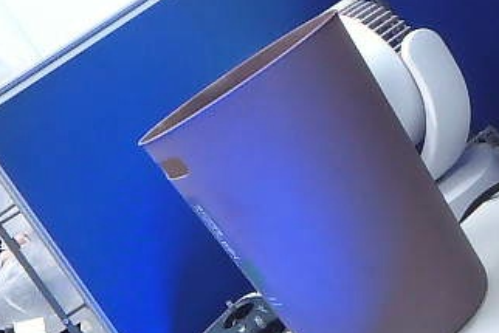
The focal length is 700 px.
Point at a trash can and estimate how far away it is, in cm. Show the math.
Pixel: (292, 157)
Edge pixels: (243, 271), (416, 151)
Size in the image = √((416 - 243)² + (271 - 151)²) = 211 px
Physical size ≈ 16.7 cm
Depth = focal length × physical size / size in the image = 700 × 16.7 / 211 = 55.4 cm
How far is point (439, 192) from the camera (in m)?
0.57
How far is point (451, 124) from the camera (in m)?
0.78
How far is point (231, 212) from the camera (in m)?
0.54
